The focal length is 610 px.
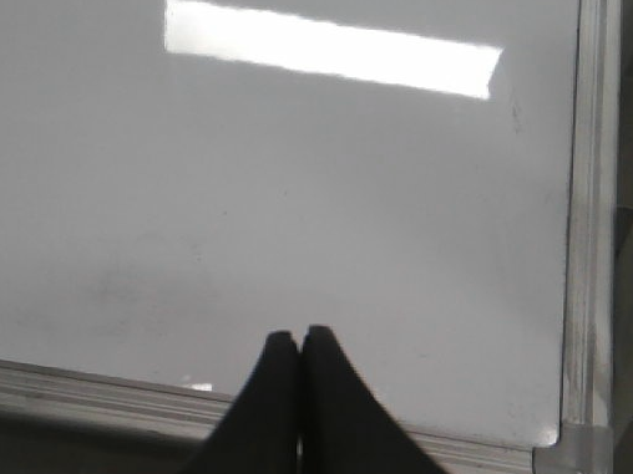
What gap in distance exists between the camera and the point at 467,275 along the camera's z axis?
0.845ft

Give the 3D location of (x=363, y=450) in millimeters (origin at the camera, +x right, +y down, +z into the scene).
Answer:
(6, 26, 76)

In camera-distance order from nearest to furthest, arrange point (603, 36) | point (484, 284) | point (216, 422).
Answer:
point (216, 422) < point (484, 284) < point (603, 36)

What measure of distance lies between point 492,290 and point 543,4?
138mm

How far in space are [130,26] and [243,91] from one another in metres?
0.057

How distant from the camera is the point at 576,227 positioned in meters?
0.264

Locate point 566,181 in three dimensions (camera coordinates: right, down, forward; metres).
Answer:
(0.109, -0.025, 0.270)

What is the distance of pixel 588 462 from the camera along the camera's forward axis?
0.245 m

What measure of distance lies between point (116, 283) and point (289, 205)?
76 mm

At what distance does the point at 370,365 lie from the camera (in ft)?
0.809

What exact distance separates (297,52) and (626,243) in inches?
6.39

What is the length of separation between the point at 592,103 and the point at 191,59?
0.180m

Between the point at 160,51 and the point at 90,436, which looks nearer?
the point at 90,436

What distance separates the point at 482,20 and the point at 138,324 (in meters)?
0.203

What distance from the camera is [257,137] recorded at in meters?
0.259

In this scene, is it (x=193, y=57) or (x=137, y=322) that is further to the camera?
(x=193, y=57)

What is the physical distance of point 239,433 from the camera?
80 mm

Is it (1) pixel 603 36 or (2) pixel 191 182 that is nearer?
(2) pixel 191 182

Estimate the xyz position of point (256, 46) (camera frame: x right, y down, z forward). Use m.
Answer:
(-0.027, -0.084, 0.266)

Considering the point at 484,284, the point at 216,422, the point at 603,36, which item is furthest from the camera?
the point at 603,36

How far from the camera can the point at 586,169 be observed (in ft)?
0.884

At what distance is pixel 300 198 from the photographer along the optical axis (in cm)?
25.6

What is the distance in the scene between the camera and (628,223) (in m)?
0.266
